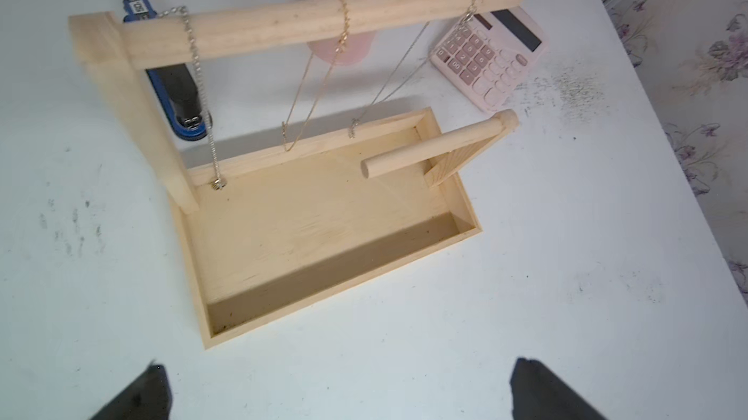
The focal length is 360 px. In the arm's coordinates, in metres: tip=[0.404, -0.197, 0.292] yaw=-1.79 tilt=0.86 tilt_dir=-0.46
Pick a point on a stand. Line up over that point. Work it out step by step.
Stand: pixel (312, 222)
Spot straight below the gripper: (271, 338)
Error right in the image ≈ 0.035 m
Error up in the image ≈ 0.108 m
Image right, in the arm's axes = (cos(yaw), sin(yaw)) = (cos(-1.79), sin(-1.79)) = (-0.217, -0.976)
Image up, in the arm's axes = (-sin(yaw), cos(yaw)) = (0.976, -0.217)
Move = error right × image right + error up × image up = 0.035 × (-0.217, -0.976) + 0.108 × (0.976, -0.217) = (0.098, -0.058) m
Goal = tip + move = (0.404, -0.197) + (0.098, -0.058) = (0.502, -0.255) m
Length of the move = √(0.098² + (-0.058)²) = 0.114 m
Already lined up (within 0.02 m)? 0.114 ≥ 0.02, so no
